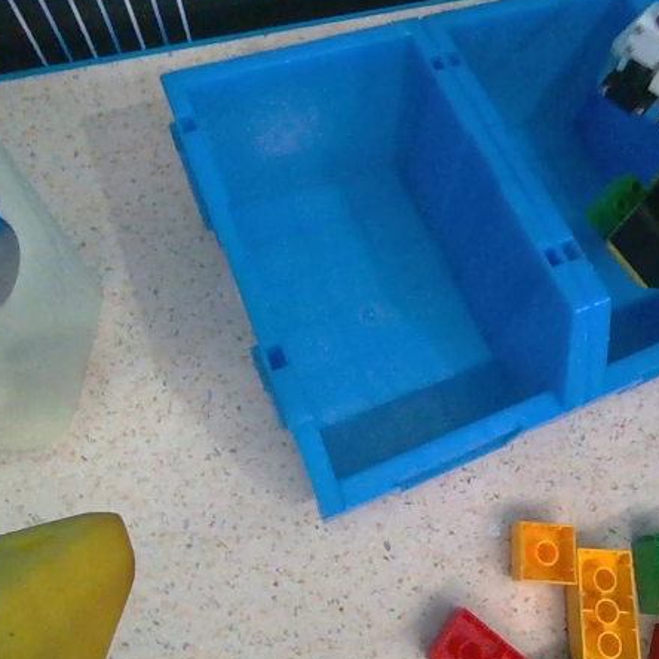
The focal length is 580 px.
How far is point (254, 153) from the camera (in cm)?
36.4
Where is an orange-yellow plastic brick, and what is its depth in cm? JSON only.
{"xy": [603, 601], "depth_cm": 31.3}
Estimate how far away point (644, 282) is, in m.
0.32
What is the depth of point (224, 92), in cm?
31.6
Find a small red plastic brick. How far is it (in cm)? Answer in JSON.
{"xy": [468, 650], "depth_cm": 29.7}
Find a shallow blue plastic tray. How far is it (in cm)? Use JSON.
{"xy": [395, 178], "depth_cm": 42.3}
